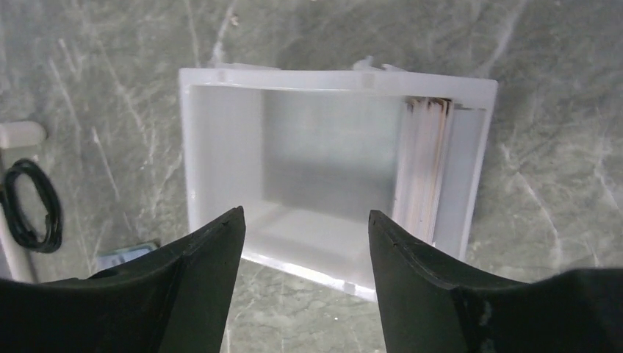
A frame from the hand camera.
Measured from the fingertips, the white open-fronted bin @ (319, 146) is 11.6 centimetres away.
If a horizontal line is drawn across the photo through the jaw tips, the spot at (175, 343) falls below it.
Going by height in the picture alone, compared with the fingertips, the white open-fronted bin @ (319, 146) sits higher.
